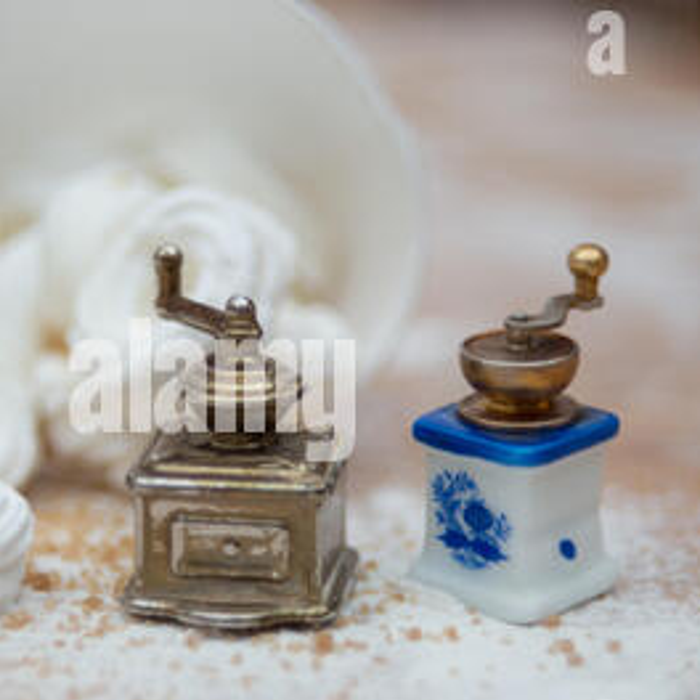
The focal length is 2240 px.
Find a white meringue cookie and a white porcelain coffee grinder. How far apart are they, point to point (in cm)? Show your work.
White meringue cookie: at (208, 261), depth ≈ 37.0 cm
White porcelain coffee grinder: at (521, 467), depth ≈ 32.8 cm
Gap in the image plane ≈ 5.7 cm
Depth gap = 37.0 − 32.8 = 4.2 cm
Total distance = √(gap in the image plane² + depth gap²) = √(5.7² + 4.2²) = 7.1 cm
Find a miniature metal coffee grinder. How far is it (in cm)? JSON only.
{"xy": [234, 489], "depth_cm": 32.7}
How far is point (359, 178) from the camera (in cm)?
41.1
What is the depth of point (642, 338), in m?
0.476
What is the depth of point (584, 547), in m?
0.342
